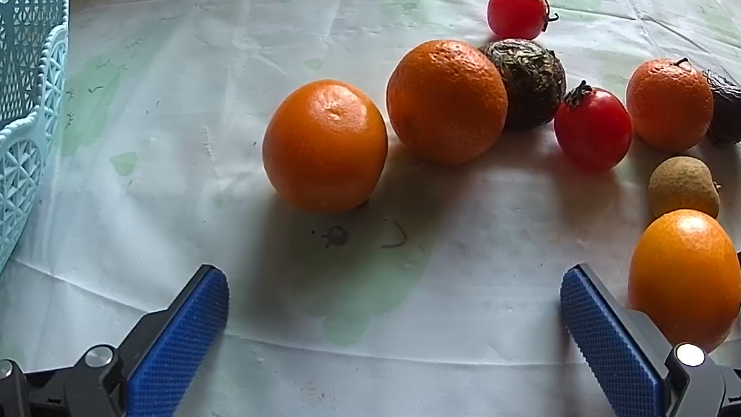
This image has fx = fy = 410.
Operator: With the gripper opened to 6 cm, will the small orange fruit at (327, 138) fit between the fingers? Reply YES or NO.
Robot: YES
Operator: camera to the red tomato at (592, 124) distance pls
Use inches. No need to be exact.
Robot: 5 in
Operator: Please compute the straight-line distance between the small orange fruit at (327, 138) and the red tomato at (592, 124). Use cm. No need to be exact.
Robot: 8 cm
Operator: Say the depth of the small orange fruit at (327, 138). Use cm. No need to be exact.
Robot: 11 cm
